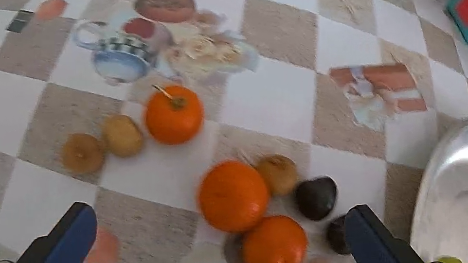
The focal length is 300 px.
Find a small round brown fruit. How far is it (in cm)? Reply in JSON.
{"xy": [279, 170], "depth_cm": 17.1}
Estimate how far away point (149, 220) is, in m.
0.172
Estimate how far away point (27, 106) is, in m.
0.190
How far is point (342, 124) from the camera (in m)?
0.213
